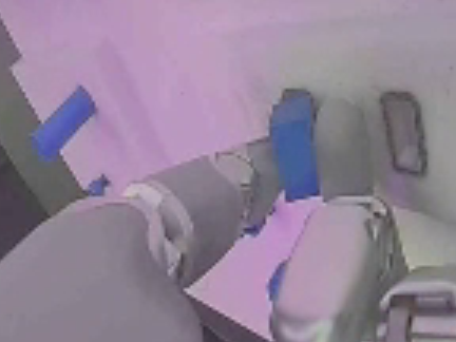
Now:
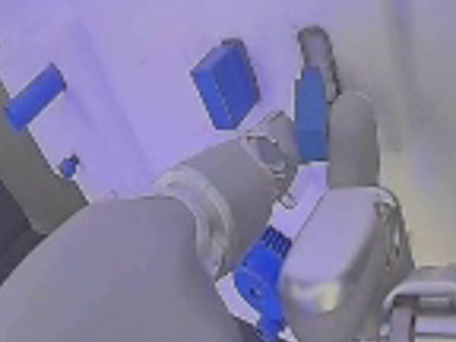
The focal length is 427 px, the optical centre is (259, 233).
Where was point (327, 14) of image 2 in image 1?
[419, 78]
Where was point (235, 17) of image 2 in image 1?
[305, 66]
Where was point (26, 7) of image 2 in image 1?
[53, 25]
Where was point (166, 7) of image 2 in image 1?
[218, 43]
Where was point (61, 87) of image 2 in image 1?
[92, 111]
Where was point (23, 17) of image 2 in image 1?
[49, 34]
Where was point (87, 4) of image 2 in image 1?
[122, 29]
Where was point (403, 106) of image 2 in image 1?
out of view
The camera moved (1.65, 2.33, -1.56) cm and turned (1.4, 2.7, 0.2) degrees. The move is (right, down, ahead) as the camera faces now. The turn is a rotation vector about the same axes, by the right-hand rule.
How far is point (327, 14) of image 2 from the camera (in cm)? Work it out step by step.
Match in image 1: (419, 78)
Lens distortion: too large to triangulate
Depth ≈ 12.2 cm
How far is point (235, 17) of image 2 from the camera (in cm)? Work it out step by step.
Match in image 1: (305, 66)
Lens distortion: too large to triangulate
Depth ≈ 14.4 cm
